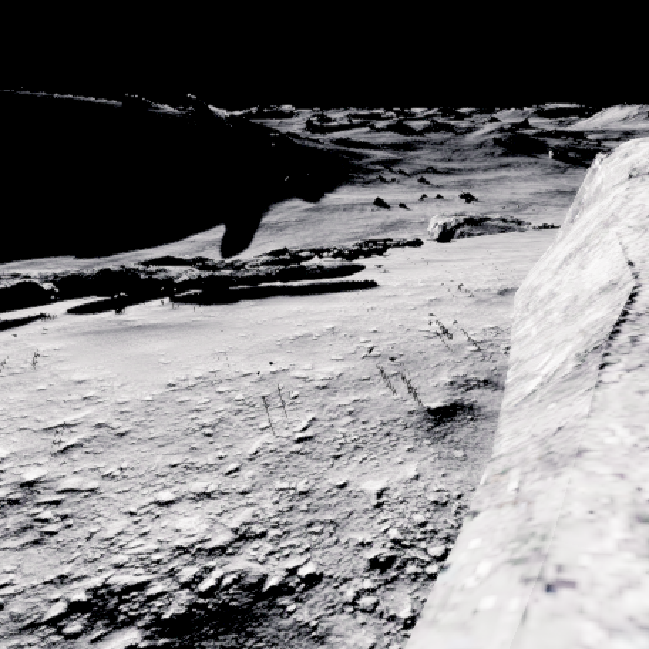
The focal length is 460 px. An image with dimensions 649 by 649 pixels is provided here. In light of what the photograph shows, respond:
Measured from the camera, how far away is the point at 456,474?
5.65ft

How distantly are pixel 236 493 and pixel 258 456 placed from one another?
0.74ft

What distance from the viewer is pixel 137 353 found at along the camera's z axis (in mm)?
3209

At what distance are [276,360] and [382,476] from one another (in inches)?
52.3

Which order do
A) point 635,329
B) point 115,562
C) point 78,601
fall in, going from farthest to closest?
point 635,329 > point 115,562 > point 78,601

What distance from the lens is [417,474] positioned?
1721 mm

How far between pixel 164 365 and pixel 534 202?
7623 centimetres

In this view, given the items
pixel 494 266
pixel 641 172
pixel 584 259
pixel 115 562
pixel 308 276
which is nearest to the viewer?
pixel 115 562

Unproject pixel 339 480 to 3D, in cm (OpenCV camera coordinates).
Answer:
(7, 56, 173)

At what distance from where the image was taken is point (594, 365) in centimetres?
189

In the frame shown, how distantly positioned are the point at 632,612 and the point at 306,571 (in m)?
0.80

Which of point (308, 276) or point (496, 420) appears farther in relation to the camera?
point (308, 276)

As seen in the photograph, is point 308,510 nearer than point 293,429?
Yes

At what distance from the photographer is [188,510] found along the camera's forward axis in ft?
5.38

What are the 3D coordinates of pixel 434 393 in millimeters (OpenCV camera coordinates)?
(580, 349, 2350)

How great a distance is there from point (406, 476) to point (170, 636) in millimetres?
859

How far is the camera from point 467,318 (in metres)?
3.62

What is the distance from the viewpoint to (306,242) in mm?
48653

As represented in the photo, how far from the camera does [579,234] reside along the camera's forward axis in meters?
3.62

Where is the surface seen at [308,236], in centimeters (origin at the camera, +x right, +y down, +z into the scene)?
(-165, -1006, 5128)

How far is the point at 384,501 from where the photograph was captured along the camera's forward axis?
1596mm

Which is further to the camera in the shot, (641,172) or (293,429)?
(641,172)

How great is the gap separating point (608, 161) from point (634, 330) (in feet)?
11.9
